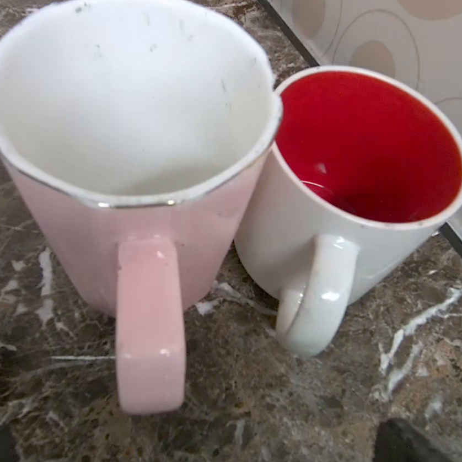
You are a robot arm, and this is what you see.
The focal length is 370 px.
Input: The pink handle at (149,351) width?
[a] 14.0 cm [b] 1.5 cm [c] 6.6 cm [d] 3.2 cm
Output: b
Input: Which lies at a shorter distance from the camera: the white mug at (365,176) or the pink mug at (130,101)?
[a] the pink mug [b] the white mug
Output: a
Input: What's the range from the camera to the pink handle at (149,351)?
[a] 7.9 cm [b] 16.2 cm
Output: a
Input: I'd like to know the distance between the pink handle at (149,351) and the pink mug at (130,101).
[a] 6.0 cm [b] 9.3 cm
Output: b
